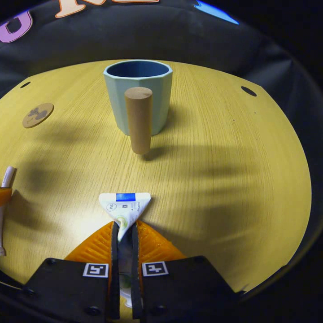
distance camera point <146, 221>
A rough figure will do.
6 inches.

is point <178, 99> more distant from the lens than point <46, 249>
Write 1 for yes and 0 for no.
1

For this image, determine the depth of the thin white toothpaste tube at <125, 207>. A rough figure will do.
5 inches.

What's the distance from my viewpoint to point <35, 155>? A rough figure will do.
6 inches.

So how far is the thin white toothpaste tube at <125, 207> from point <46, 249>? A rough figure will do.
5 inches.

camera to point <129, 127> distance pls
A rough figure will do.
5 inches.

